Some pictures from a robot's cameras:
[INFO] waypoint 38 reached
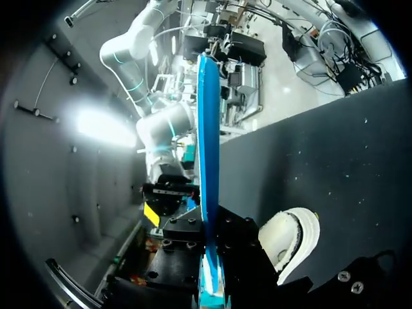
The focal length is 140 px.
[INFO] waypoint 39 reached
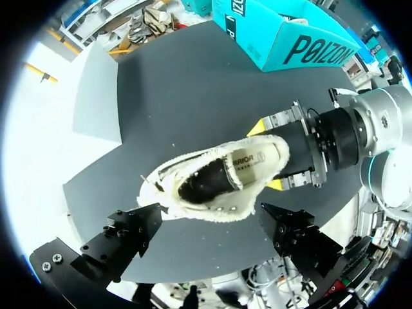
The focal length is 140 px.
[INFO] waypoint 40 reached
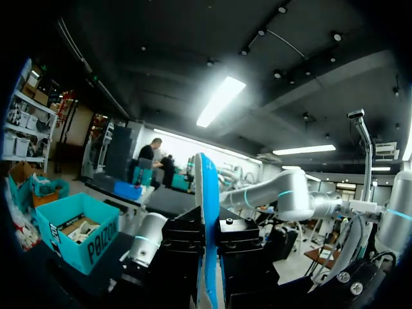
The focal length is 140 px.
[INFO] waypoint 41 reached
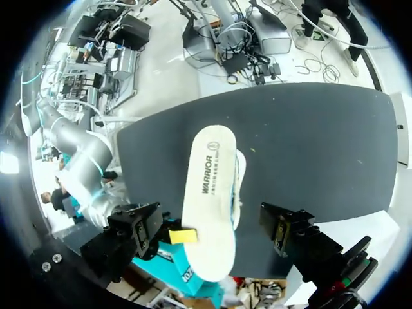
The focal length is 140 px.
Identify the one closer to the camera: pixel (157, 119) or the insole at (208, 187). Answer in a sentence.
The closer one is the insole at (208, 187).
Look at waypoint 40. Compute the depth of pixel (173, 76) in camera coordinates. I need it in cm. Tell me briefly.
About 257.7 cm from the camera.
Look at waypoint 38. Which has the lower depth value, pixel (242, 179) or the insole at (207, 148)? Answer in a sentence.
The insole at (207, 148) is closer to the camera.
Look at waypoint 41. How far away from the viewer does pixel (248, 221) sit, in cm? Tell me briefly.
35.2 cm.
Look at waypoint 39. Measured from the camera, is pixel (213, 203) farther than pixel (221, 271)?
no
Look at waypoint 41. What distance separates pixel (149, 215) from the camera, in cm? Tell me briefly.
7.8 cm from the camera.
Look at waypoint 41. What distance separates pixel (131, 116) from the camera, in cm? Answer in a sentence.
I'd estimate 152.3 cm.
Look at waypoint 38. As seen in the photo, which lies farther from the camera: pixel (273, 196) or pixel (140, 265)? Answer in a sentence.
Pixel (140, 265) is the farther one.
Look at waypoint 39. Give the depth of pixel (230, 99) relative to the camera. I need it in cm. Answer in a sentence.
Its depth is about 25.1 cm.
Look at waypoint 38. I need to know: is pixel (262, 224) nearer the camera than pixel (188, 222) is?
no
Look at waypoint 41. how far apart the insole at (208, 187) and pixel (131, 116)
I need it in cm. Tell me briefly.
179.7 cm or so.
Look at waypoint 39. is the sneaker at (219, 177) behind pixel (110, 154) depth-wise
no
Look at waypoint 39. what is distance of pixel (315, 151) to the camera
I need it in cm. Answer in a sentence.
Pixel (315, 151) sits about 15.0 cm away.
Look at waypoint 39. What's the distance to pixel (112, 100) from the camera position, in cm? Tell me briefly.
Maybe 24.9 cm.
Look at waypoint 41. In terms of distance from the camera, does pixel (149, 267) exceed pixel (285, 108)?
yes
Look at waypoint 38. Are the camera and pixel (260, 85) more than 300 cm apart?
no
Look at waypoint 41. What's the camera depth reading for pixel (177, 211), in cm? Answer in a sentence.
The camera is 45.7 cm from pixel (177, 211).
